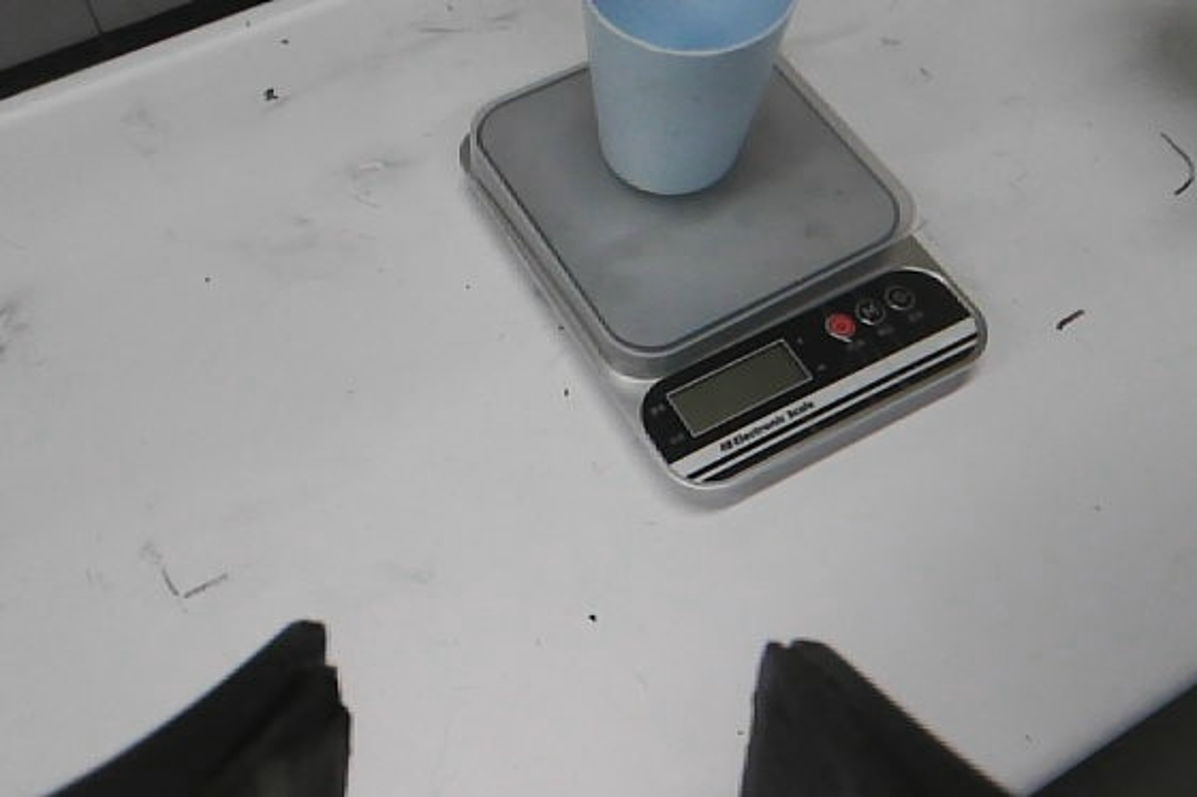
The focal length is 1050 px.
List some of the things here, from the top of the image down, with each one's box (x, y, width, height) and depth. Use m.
- light blue cup: [584, 0, 211, 194]; 0.359 m
- digital kitchen scale: [462, 64, 523, 434]; 0.410 m

